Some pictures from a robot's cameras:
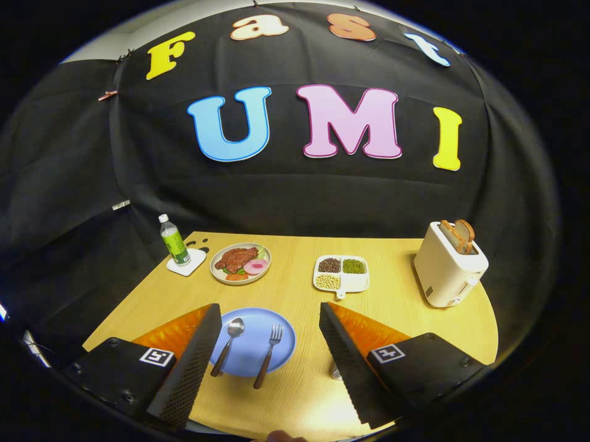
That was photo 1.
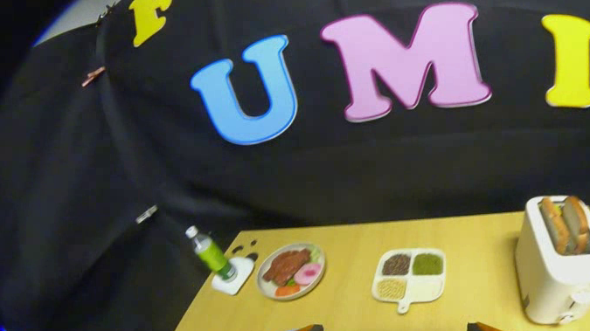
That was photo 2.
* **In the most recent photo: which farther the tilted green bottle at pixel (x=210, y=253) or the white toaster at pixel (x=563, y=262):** the tilted green bottle
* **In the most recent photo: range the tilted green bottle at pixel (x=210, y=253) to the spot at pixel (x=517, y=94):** 930 mm
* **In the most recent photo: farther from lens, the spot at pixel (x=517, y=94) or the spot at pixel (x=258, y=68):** the spot at pixel (x=258, y=68)
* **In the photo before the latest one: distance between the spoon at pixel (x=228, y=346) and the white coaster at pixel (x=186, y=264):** 414 mm
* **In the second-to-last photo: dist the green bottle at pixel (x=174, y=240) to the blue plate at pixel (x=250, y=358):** 489 mm
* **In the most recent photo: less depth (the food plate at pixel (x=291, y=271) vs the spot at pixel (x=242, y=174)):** the food plate at pixel (x=291, y=271)
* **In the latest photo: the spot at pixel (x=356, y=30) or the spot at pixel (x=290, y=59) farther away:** the spot at pixel (x=290, y=59)
